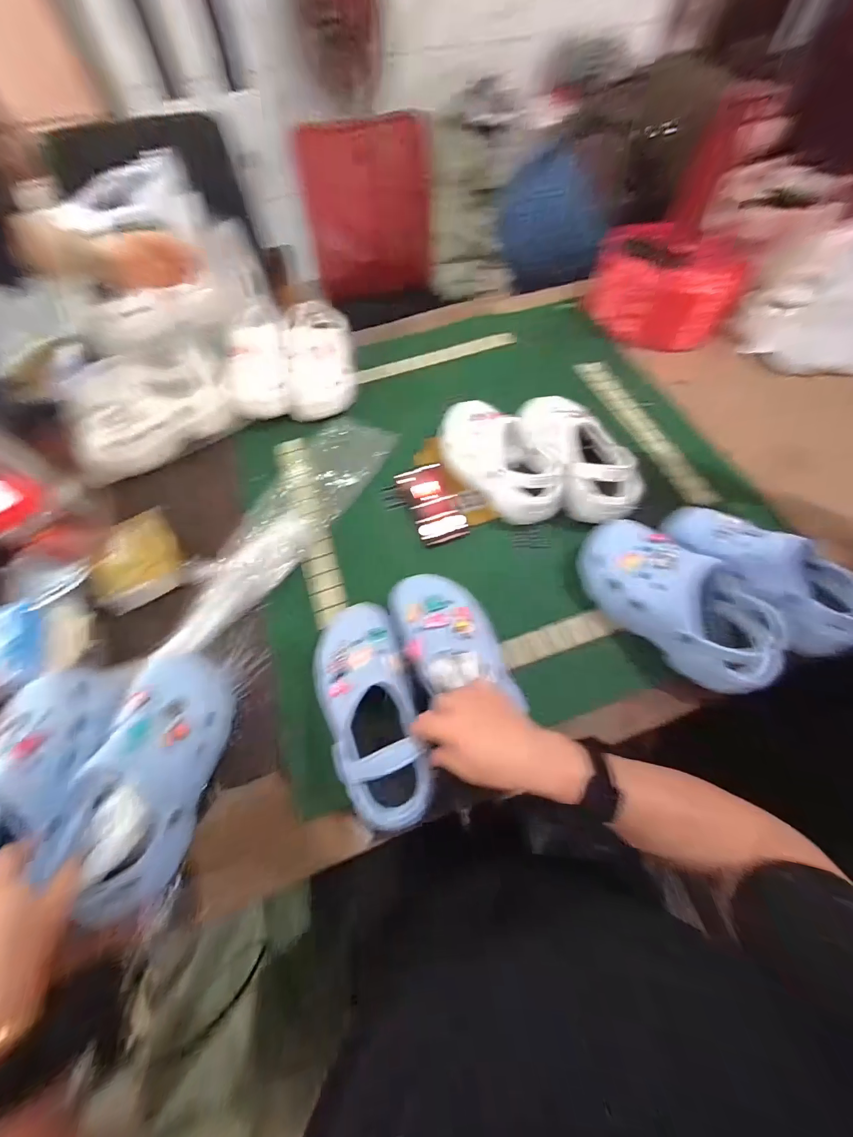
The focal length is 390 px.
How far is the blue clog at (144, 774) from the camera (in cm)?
44.9
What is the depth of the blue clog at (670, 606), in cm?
52.3
